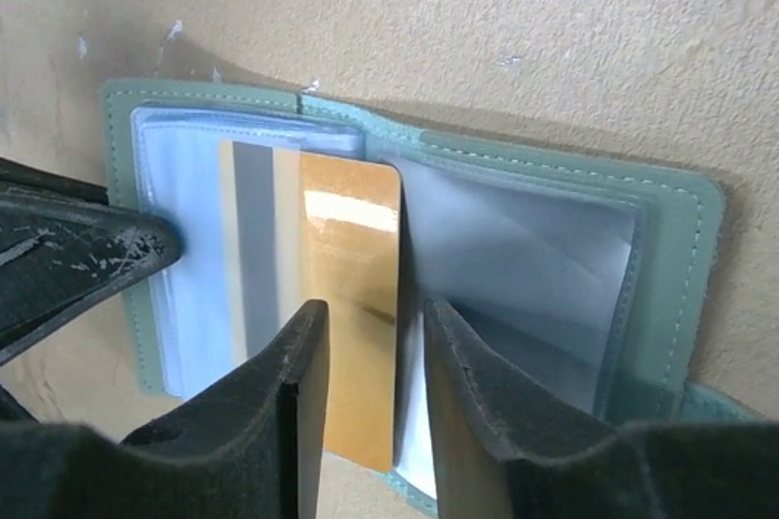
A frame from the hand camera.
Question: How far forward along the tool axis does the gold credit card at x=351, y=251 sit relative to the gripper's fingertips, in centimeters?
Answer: 1.3 centimeters in the pointing direction.

